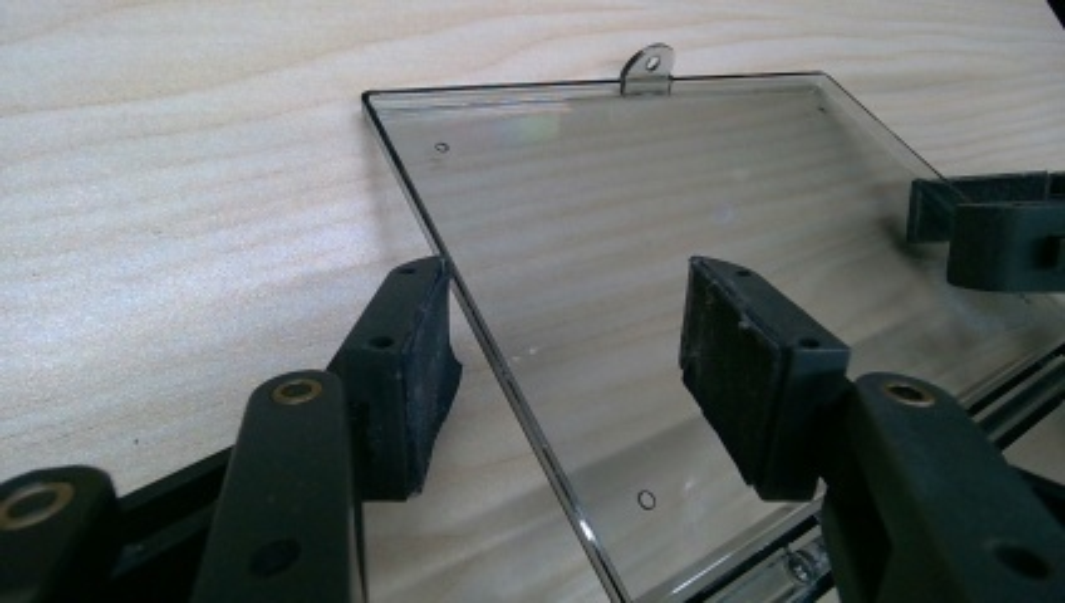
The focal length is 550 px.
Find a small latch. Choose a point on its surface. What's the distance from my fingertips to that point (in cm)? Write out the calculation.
Where the fingertips would meet: pixel (581, 311), depth: about 11.2 cm
Small latch: pixel (644, 74), depth: about 17.3 cm
Forward = object depth - fingertip depth = 17.3 - 11.2 = 6.1 cm
Right of the fingertips: about 2.6 cm
Down from the fingertips: about -7.4 cm
Total distance = sqrt(forward^2 + right^2 + down^2) = sqrt(6.1^2 + 2.6^2 + (-7.4)^2) = 9.9 cm
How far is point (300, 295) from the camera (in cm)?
11.2
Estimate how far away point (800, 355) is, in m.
0.063
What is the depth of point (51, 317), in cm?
9.4
